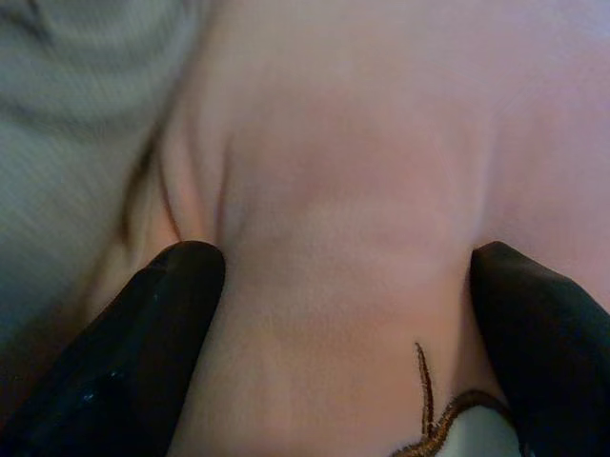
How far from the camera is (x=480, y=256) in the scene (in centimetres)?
9.0

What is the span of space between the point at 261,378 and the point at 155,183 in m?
0.059

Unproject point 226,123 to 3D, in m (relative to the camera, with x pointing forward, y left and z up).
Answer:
(0.098, 0.021, 0.027)

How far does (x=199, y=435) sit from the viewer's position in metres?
0.073

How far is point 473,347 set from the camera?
84mm

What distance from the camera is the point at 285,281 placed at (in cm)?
8.6

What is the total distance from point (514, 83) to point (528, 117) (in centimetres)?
1.0

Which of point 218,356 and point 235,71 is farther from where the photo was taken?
point 235,71

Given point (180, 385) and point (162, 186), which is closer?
point (180, 385)

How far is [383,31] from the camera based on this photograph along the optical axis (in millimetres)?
99

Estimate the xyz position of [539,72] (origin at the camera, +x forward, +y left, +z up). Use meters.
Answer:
(0.093, -0.054, 0.037)

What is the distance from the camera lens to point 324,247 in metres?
0.086

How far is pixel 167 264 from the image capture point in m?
0.081

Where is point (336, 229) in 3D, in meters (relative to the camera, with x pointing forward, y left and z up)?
(0.086, -0.006, 0.000)

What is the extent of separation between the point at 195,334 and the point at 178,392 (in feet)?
0.037

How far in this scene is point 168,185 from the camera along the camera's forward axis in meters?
0.102

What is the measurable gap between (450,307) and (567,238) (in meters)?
0.039

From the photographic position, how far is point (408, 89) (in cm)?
9.5

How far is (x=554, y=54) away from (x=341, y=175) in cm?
5.9
